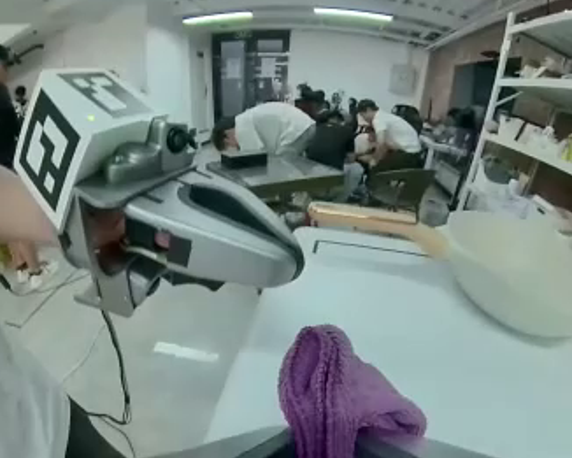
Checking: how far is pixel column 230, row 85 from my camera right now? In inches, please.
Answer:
approx. 217 inches
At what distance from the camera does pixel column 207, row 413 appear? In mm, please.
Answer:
approx. 948 millimeters
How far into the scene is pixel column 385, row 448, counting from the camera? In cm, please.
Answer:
approx. 6 centimeters
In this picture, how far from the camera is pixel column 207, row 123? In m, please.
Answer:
approx. 5.78 meters
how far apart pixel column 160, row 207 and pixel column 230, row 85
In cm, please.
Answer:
approx. 623 centimeters
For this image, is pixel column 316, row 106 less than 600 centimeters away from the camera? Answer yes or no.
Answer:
yes
